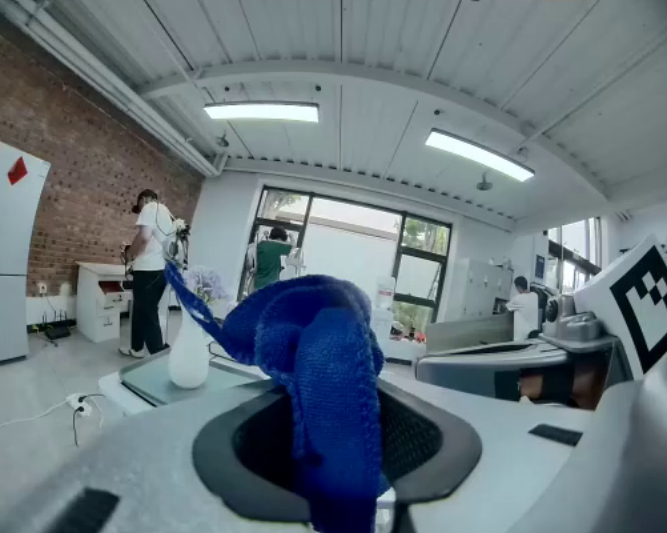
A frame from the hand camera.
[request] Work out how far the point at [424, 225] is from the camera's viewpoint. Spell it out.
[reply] Three hundred thirty-eight centimetres.
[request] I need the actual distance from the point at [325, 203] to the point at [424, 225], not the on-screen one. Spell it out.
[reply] One hundred eighty centimetres.
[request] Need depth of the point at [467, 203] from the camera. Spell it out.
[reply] Three hundred four centimetres.
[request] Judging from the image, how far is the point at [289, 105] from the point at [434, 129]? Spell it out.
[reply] One hundred twenty-six centimetres.
